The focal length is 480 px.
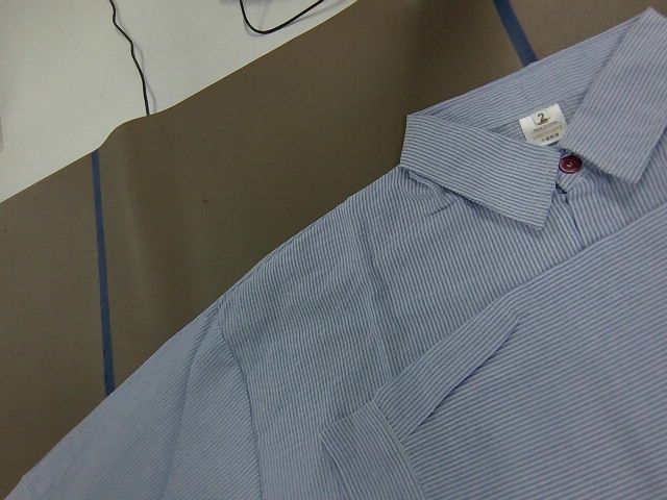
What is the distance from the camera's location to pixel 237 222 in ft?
1.311

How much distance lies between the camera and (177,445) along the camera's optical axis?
1.181 feet

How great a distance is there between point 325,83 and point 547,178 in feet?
0.644

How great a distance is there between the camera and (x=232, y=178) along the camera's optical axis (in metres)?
0.414

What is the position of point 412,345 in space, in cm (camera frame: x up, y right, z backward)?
(-6.3, 5.0, -31.4)

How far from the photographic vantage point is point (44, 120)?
730 mm

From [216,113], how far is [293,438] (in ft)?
0.950

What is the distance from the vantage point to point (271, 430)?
0.334 meters

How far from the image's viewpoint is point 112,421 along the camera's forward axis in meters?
0.388

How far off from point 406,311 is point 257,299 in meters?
0.115

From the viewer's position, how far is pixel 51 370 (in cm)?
43.5

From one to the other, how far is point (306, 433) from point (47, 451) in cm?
25.0

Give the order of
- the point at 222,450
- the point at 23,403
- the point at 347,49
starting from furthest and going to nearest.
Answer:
1. the point at 23,403
2. the point at 347,49
3. the point at 222,450

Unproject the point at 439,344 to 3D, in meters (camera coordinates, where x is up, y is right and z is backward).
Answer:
(-0.061, 0.066, -0.304)

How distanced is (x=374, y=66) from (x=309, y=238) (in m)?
0.150

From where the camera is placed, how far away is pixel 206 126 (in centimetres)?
44.2

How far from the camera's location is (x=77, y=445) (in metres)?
0.398

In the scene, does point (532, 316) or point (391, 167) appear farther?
point (391, 167)

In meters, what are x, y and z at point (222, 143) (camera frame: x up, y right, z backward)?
(0.094, -0.100, -0.429)

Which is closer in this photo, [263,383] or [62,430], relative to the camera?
[263,383]

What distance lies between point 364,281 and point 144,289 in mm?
205

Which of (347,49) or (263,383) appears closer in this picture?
(263,383)

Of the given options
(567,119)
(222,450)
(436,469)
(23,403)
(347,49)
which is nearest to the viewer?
(436,469)
